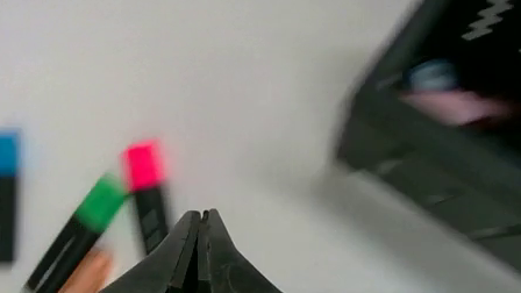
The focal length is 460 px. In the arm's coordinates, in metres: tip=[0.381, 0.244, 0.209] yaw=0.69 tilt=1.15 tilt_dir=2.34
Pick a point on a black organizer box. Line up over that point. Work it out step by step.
Black organizer box: at (497, 166)
Where the gripper would land: (261, 256)
Gap right in the picture ~ 0.111 m
Gap up in the picture ~ 0.025 m
Picture right, in the arm's axes = (cos(yaw), sin(yaw)) = (cos(0.69), sin(0.69)) = (0.771, 0.637)
Picture up, in the arm's axes = (-sin(yaw), cos(yaw)) = (-0.637, 0.771)
Move = gap right * picture right + gap up * picture up = 0.111 * (0.771, 0.637) + 0.025 * (-0.637, 0.771) = (0.070, 0.090) m
Target = tip + move = (0.381, 0.244) + (0.070, 0.090) = (0.451, 0.334) m
Length of the move = sqrt(0.070**2 + 0.090**2) = 0.114 m
Lined up before the move (within 0.02 m)? 0.114 >= 0.02, so no
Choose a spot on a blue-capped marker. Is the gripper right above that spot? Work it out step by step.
Blue-capped marker: at (2, 143)
Where the gripper would land: (261, 256)
Gap right in the picture ~ -0.197 m
Gap up in the picture ~ 0.090 m
Picture right, in the arm's axes = (cos(yaw), sin(yaw)) = (cos(0.69), sin(0.69)) = (0.771, 0.637)
Picture up, in the arm's axes = (-sin(yaw), cos(yaw)) = (-0.637, 0.771)
Move = gap right * picture right + gap up * picture up = -0.197 * (0.771, 0.637) + 0.090 * (-0.637, 0.771) = (-0.209, -0.056) m
Target = tip + move = (0.381, 0.244) + (-0.209, -0.056) = (0.172, 0.188) m
Length of the move = sqrt((-0.209)**2 + (-0.056)**2) = 0.216 m
Lined up (within 0.02 m)? 0.216 >= 0.02, so no
